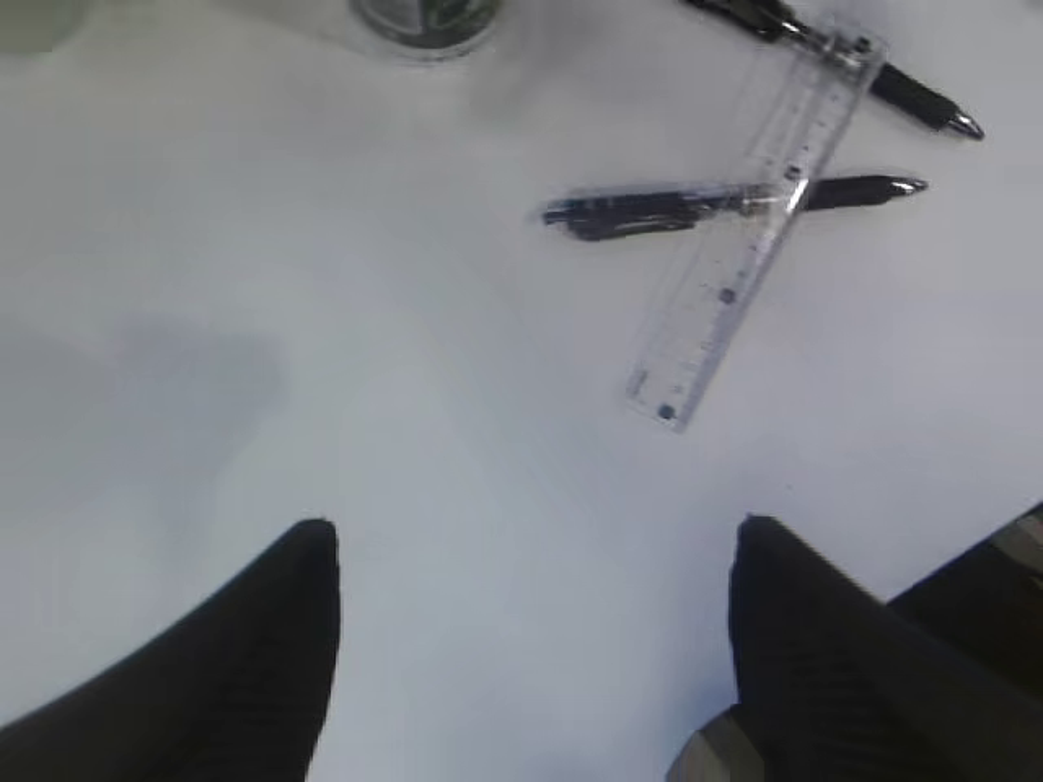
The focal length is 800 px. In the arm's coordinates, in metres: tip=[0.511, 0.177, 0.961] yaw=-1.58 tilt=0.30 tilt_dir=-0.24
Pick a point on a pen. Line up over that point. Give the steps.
Pen: at (918, 98)
Where the gripper would land: (494, 408)
Gap right in the image: about 0.160 m
Gap up in the image: about 0.118 m
Image right, in the arm's axes = (cos(yaw), sin(yaw)) = (cos(-1.58), sin(-1.58)) = (-0.009, -1.000)
Image up, in the arm's axes = (-sin(yaw), cos(yaw)) = (1.000, -0.009)
Move = gap right * image right + gap up * image up = 0.160 * (-0.009, -1.000) + 0.118 * (1.000, -0.009) = (0.117, -0.161) m
Goal = tip + move = (0.511, 0.177) + (0.117, -0.161) = (0.628, 0.016) m
Length of the move = sqrt(0.117^2 + (-0.161)^2) = 0.199 m
Lined up before moving (within 0.02 m)? 0.199 >= 0.02, so no
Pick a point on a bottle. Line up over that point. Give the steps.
Bottle: at (429, 31)
Where the gripper would land: (494, 408)
Gap right in the image: about -0.022 m
Gap up in the image: about 0.126 m
Image right, in the arm's axes = (cos(yaw), sin(yaw)) = (cos(-1.58), sin(-1.58)) = (-0.009, -1.000)
Image up, in the arm's axes = (-sin(yaw), cos(yaw)) = (1.000, -0.009)
Move = gap right * image right + gap up * image up = -0.022 * (-0.009, -1.000) + 0.126 * (1.000, -0.009) = (0.126, 0.021) m
Goal = tip + move = (0.511, 0.177) + (0.126, 0.021) = (0.637, 0.198) m
Length of the move = sqrt(0.126^2 + 0.021^2) = 0.128 m
Lined up before moving (within 0.02 m)? 0.128 >= 0.02, so no
